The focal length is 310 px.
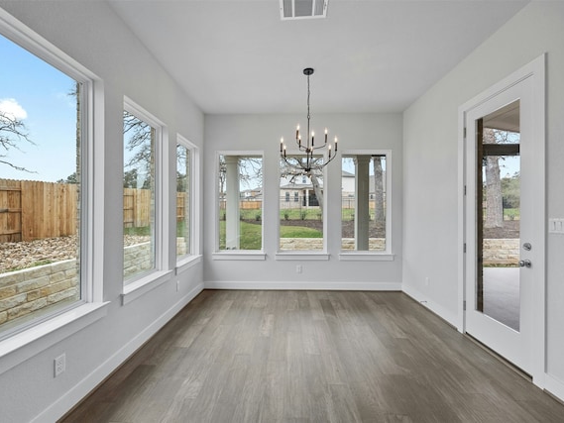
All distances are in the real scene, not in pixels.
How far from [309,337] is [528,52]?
3055 mm

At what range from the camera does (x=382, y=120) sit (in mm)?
4981

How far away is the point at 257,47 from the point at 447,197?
2643 millimetres

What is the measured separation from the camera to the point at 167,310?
353 centimetres

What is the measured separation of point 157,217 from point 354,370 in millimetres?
2518

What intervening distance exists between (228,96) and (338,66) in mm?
1612

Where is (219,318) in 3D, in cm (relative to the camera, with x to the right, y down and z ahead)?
(-73, 125, 365)

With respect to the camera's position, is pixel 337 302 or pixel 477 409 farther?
pixel 337 302

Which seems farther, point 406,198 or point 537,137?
point 406,198

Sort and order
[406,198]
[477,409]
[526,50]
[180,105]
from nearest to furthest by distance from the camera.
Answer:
[477,409] < [526,50] < [180,105] < [406,198]

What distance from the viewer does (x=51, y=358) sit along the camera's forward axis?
1830 millimetres

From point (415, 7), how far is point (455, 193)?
1.92 metres

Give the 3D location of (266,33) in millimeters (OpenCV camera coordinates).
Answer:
(-140, -1574, 2749)

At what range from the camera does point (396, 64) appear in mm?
3357

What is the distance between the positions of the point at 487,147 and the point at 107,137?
132 inches

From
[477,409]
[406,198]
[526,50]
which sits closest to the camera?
[477,409]

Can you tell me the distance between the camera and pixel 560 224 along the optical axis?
208 cm

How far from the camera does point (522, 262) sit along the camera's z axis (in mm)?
2426

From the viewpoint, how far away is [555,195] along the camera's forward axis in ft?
6.99

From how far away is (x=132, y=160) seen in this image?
2.96 m

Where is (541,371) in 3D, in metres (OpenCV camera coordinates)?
(1.85, 1.14, 2.21)

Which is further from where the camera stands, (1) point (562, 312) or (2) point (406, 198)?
(2) point (406, 198)

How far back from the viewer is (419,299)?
14.1ft
